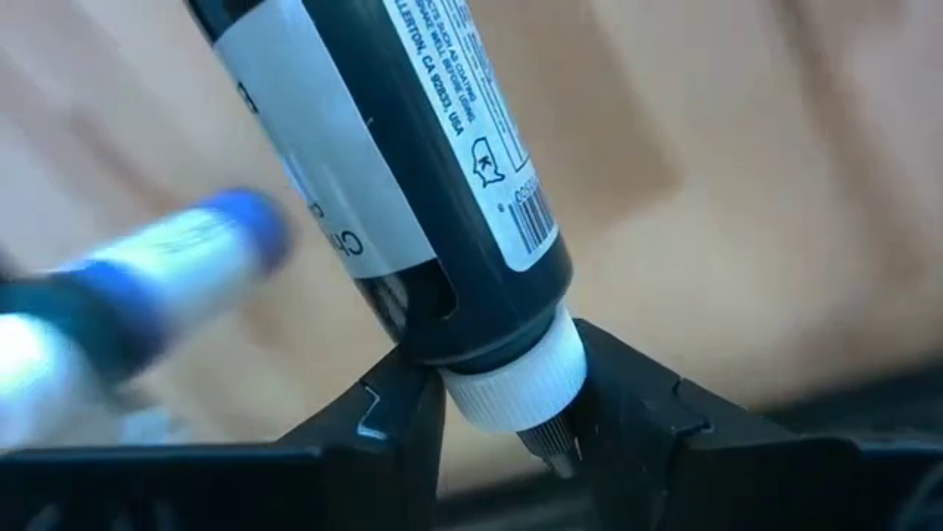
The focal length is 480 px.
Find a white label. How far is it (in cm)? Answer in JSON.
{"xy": [433, 22], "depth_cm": 6.2}
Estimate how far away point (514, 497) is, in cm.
20.3
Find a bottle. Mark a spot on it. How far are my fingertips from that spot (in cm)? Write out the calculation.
Where the fingertips would meet: at (516, 347), depth ≈ 10.9 cm
Bottle: at (369, 89), depth ≈ 5.9 cm
Ahead = object depth - fingertip depth = 5.9 - 10.9 = -5.0 cm
Right of the fingertips ≈ -2.3 cm
Down from the fingertips ≈ -4.0 cm
Total distance = sqrt(ahead^2 + right^2 + down^2) = sqrt((-5.0)^2 + (-2.3)^2 + (-4.0)^2) = 6.8 cm
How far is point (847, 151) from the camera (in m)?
0.123
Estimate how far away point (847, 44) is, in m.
0.114
